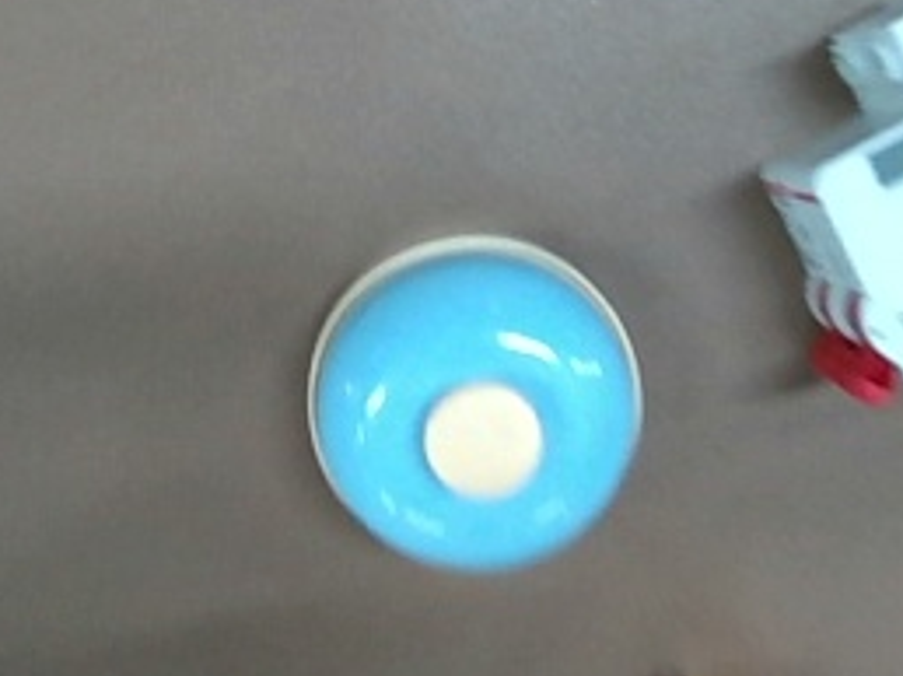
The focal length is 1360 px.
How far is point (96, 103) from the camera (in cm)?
26.4
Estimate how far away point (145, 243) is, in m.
0.268
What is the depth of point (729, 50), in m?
0.262
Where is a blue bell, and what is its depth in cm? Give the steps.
Location: (477, 408)
Endpoints: (357, 283), (594, 521)
Size in the image = √((594 − 357)² + (521 − 283)²) = 336 px
Actual size ≈ 6.1 cm
Depth = focal length × actual size / size in the image = 1360 × 6.1 / 336 = 24.7 cm
